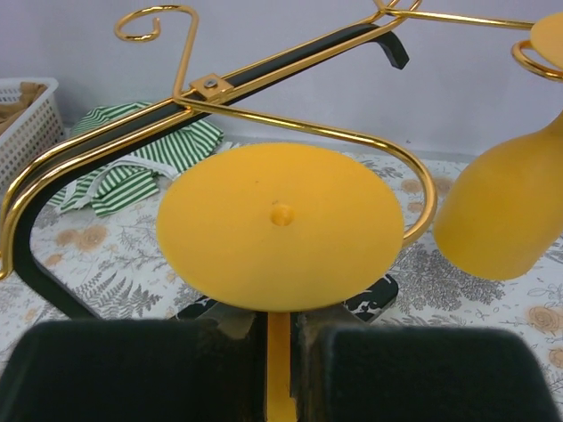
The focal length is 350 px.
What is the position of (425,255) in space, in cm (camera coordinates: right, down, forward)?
(17.4, 5.3, 41.9)

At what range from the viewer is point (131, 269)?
1.499ft

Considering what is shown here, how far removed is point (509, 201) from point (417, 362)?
0.752ft

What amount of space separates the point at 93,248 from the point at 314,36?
16.56 inches

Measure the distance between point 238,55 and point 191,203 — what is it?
47.5cm

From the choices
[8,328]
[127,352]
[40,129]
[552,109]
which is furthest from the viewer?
[40,129]

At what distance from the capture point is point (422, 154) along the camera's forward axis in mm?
542

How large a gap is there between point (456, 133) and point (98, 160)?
0.510m

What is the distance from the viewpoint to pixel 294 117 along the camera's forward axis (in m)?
0.575

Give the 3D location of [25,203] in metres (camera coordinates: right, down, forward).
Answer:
(-0.112, -0.003, 0.151)

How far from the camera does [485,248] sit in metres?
0.246

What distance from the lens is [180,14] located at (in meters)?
0.492

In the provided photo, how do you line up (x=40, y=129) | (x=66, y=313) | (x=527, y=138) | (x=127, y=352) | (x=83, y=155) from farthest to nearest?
(x=40, y=129) → (x=527, y=138) → (x=66, y=313) → (x=83, y=155) → (x=127, y=352)

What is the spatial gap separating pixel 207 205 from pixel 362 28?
0.571 ft

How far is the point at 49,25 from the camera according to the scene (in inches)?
22.17

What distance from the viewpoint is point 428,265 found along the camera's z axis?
40.9cm

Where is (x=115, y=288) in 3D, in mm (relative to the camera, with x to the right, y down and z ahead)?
(-211, 98, 441)

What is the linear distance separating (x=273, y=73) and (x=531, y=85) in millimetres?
418

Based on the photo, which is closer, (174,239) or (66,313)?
(174,239)

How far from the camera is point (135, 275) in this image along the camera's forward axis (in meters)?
0.449

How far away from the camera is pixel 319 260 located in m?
0.091

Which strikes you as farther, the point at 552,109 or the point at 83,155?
the point at 552,109

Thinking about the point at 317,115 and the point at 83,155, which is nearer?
the point at 83,155
